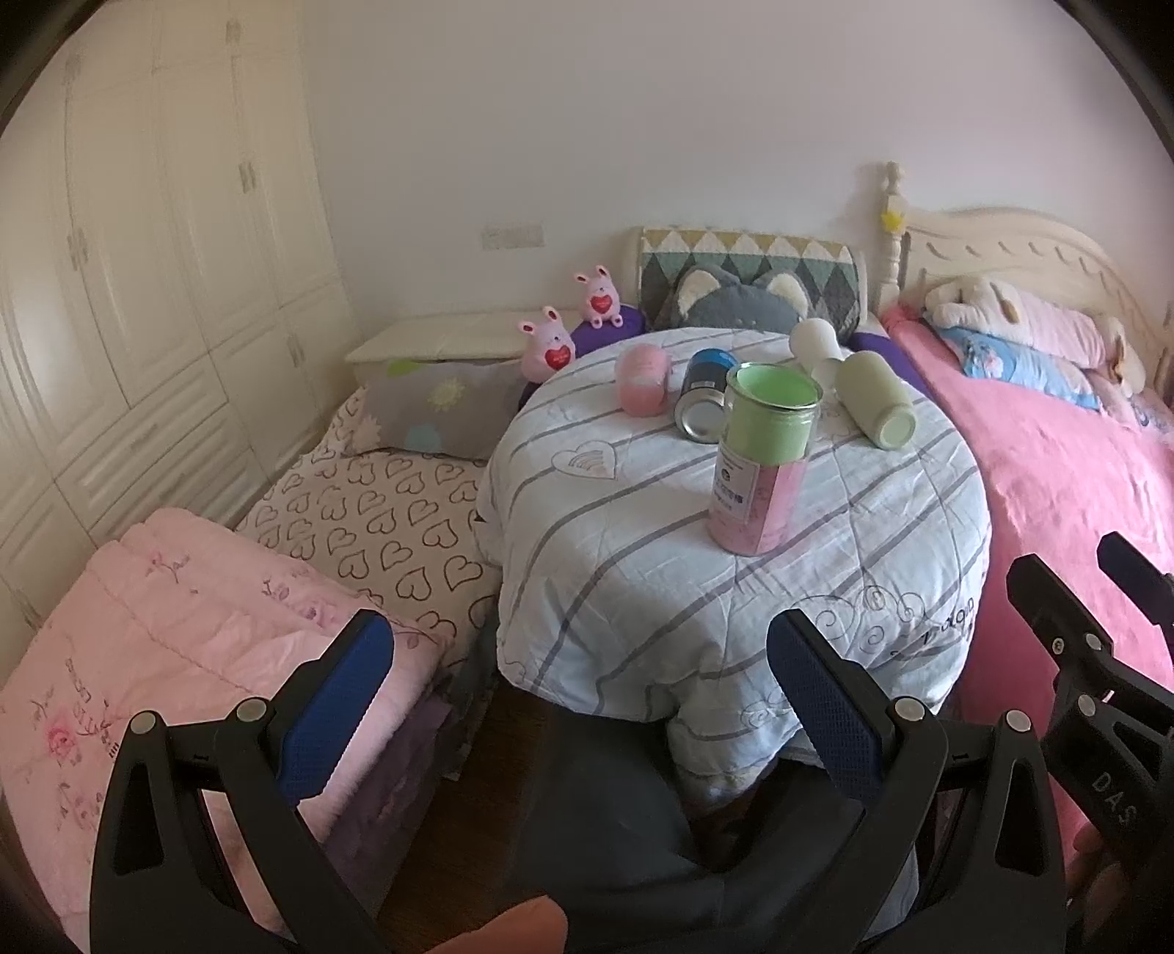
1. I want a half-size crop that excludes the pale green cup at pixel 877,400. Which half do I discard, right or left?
right
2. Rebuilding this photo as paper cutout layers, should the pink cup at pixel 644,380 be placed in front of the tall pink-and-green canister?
no
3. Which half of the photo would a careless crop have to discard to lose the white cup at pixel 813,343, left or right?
right
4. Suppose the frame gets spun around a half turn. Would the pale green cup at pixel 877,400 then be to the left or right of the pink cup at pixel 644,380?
left
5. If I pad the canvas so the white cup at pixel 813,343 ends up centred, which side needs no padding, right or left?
left
